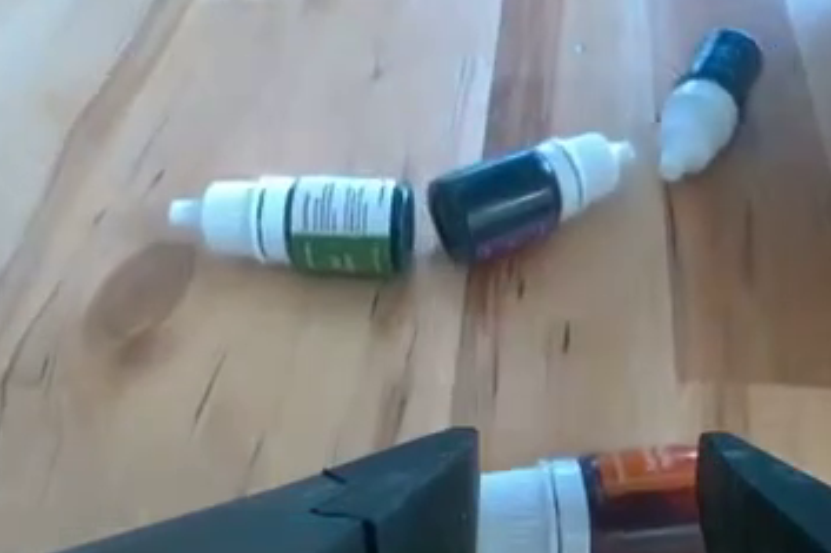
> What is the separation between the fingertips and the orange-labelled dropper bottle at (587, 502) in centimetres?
1.3 cm
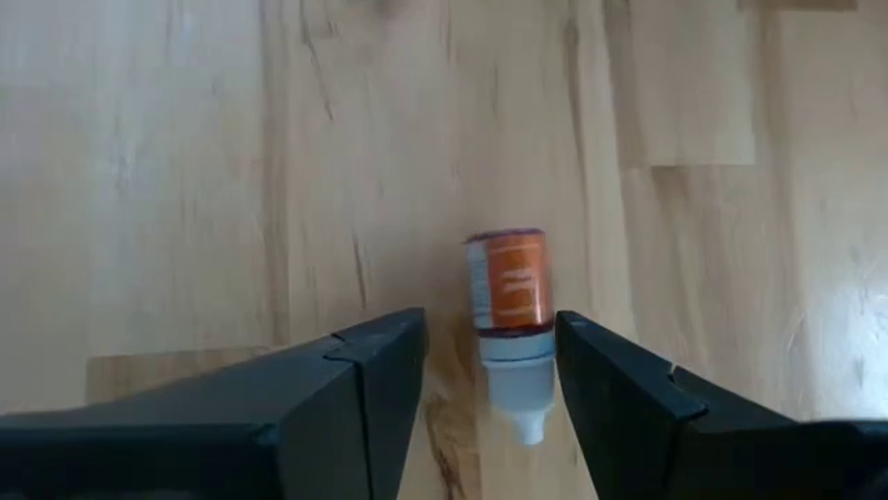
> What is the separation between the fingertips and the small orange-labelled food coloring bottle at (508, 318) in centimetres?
0.7 cm
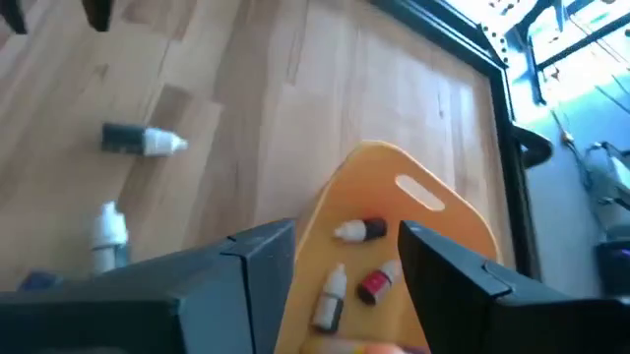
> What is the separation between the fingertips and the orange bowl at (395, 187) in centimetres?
14.1 cm
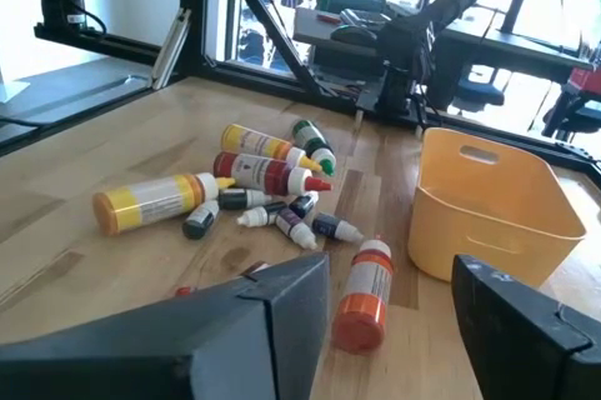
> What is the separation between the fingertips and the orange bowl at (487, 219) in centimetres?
21.2 cm
